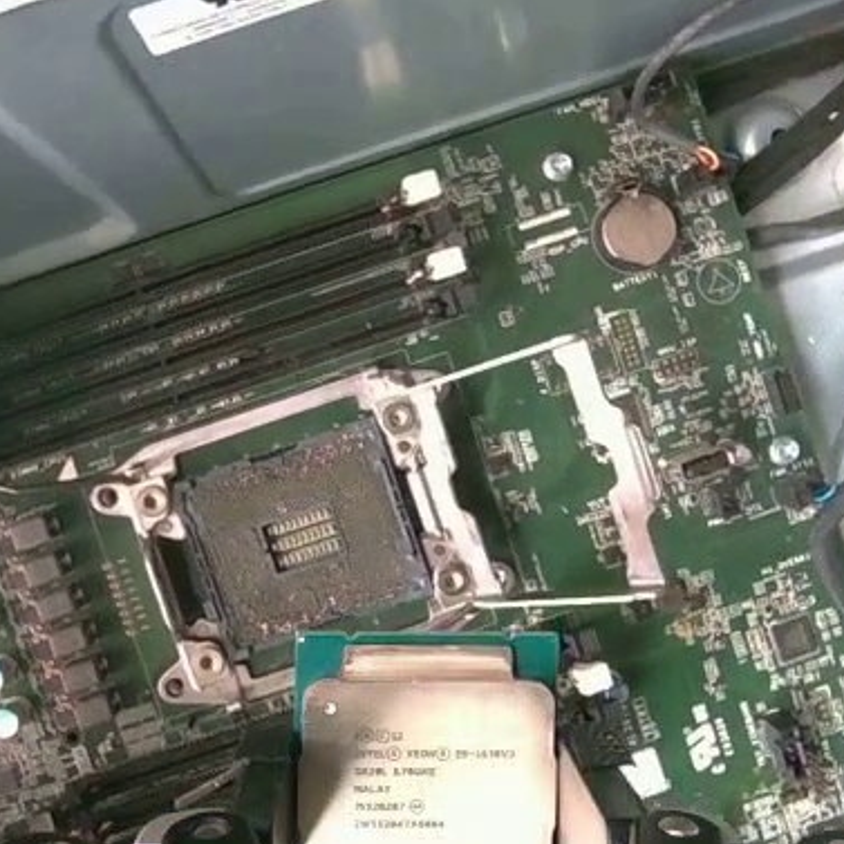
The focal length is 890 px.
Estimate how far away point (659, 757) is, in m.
0.250
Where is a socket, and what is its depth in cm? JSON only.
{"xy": [301, 542], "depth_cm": 24.4}
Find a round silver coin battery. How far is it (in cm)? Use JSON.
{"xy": [627, 224], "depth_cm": 24.0}
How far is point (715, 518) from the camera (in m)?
0.248
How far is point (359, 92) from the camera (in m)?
0.193
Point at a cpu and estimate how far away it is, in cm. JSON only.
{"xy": [426, 791], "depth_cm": 14.4}
